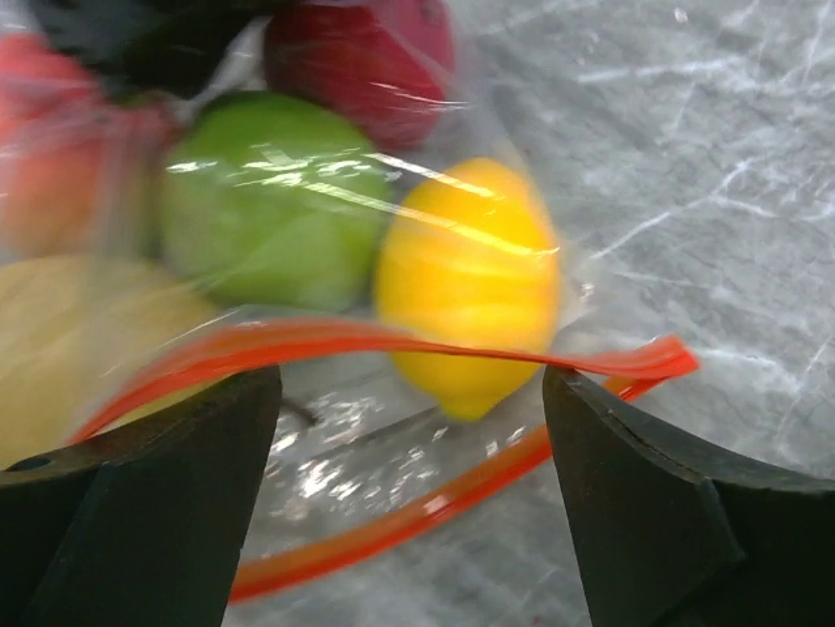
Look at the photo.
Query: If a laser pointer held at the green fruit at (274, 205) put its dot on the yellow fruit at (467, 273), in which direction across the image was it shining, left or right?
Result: right
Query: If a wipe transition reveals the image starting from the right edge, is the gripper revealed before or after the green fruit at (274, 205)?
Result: before
